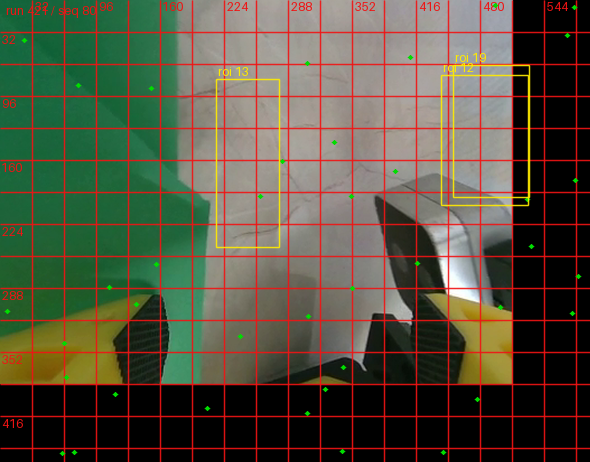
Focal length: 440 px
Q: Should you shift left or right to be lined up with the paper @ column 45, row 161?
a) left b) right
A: a
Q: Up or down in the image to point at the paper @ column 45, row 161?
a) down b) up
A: b
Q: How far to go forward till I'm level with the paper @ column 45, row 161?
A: 0.006 meters
